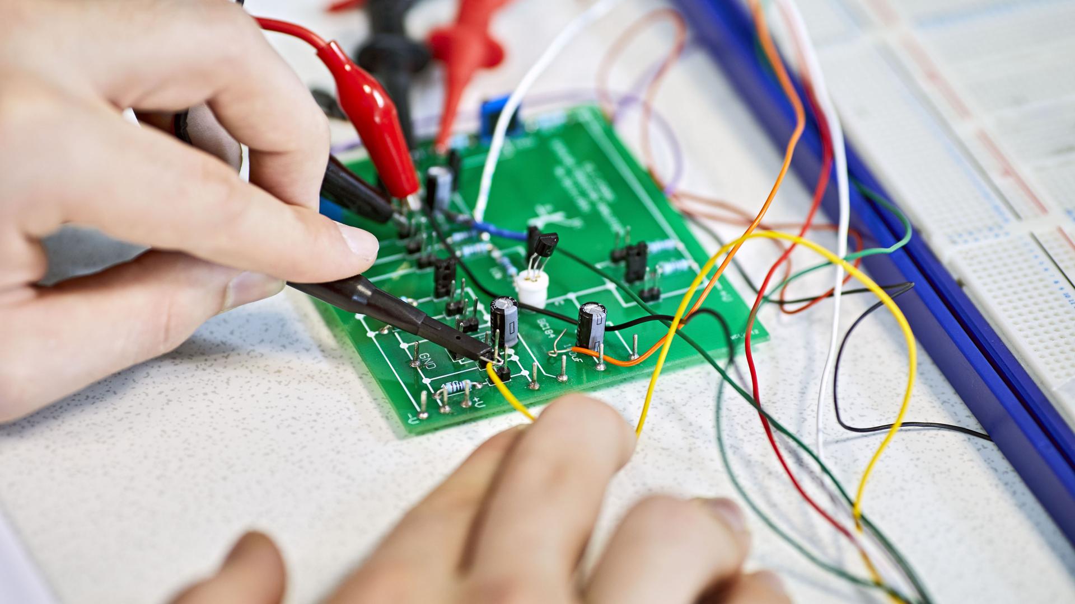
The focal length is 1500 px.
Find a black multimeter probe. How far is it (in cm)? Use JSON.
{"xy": [393, 314], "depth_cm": 38.9}
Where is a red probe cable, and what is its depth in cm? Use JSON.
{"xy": [363, 112], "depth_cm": 41.7}
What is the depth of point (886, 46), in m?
0.499
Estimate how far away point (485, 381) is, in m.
0.392
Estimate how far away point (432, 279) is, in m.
0.419
